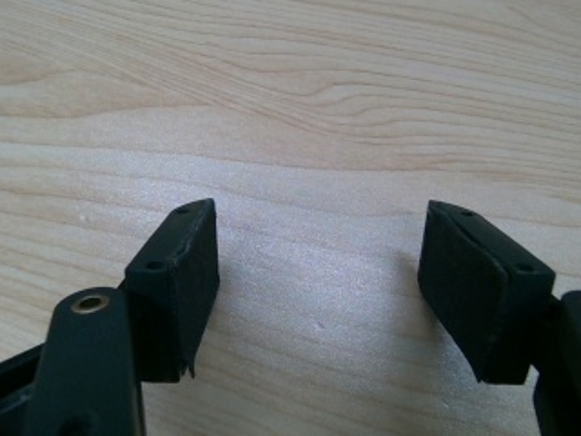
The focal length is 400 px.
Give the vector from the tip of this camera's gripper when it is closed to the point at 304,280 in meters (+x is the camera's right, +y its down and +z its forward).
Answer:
(-0.004, 0.011, -0.005)

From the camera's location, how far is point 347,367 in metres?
0.097

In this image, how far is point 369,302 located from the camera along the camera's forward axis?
10.5 cm

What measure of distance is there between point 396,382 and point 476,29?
143 millimetres

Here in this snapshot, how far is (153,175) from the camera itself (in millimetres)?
123

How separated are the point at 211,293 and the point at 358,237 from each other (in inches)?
1.74

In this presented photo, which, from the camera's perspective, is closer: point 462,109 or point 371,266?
point 371,266

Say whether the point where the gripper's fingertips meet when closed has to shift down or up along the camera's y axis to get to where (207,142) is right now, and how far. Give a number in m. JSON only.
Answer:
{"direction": "up", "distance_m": 0.031}

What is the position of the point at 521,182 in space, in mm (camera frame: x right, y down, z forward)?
(73, -11, 124)

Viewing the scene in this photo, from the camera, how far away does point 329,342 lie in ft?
0.326

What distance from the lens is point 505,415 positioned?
0.301 ft

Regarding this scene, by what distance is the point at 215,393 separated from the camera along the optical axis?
9.3 cm

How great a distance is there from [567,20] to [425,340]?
15.5 cm

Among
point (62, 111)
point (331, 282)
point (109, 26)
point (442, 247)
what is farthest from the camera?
point (109, 26)

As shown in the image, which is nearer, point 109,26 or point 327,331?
point 327,331

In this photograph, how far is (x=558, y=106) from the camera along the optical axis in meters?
0.141

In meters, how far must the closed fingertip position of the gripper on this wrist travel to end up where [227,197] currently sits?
0.031

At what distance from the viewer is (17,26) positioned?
0.159 m

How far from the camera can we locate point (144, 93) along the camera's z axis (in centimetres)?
14.1

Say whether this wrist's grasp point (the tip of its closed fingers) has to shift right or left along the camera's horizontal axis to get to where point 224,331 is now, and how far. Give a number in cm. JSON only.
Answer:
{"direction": "left", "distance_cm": 2.5}

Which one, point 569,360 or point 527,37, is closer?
point 569,360

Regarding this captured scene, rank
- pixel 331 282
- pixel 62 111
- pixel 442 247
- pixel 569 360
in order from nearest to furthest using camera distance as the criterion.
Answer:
pixel 569 360 < pixel 442 247 < pixel 331 282 < pixel 62 111

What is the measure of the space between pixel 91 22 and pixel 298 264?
135mm

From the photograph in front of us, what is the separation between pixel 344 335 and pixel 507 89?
111 millimetres

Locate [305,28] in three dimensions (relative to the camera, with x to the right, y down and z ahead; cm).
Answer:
(0.6, -7.7, 16.0)

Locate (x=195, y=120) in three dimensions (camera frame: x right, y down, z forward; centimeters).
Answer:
(-3.3, -3.3, 13.5)

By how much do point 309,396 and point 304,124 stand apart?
85 mm
